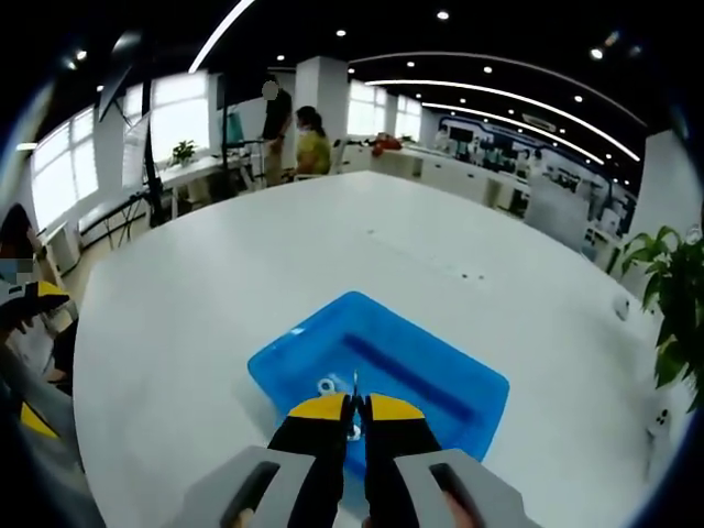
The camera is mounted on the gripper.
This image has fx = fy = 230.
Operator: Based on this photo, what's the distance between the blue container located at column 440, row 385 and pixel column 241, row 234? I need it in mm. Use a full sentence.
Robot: The segment joining the blue container located at column 440, row 385 and pixel column 241, row 234 has a length of 431 mm.
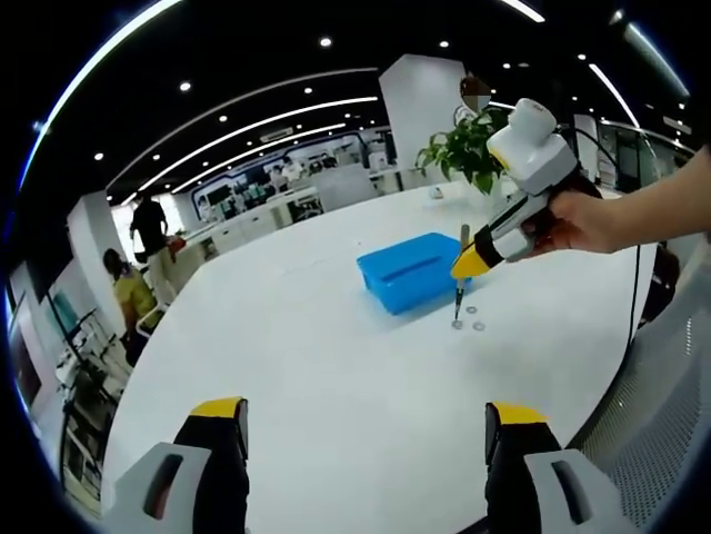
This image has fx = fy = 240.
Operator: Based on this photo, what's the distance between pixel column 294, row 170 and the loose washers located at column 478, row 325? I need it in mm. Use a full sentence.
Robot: The segment joining pixel column 294, row 170 and the loose washers located at column 478, row 325 has a length of 5391 mm.
